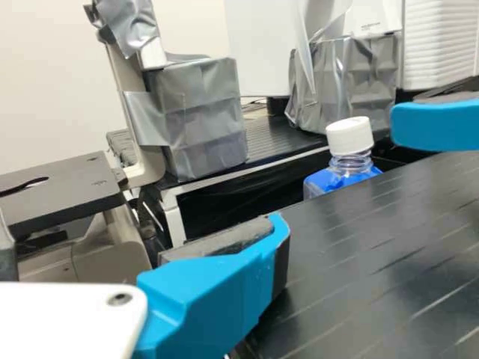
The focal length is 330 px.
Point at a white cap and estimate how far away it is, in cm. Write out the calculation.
Location: (349, 134)
Edges: (346, 119), (353, 153)
Size in pixels = √((353 - 346)² + (153 - 119)²) = 35 px
True size ≈ 3.3 cm
Distance = focal length · true size / size in pixels = 330 · 3.3 / 35 = 31.1 cm
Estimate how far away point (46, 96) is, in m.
1.001
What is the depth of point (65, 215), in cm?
25.4
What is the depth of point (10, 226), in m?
0.244
